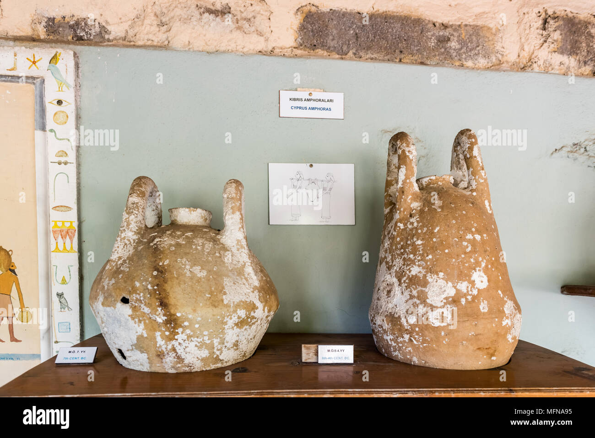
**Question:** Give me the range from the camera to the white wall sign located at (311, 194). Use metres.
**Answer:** 1.69 m

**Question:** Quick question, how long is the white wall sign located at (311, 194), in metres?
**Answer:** 0.26 m

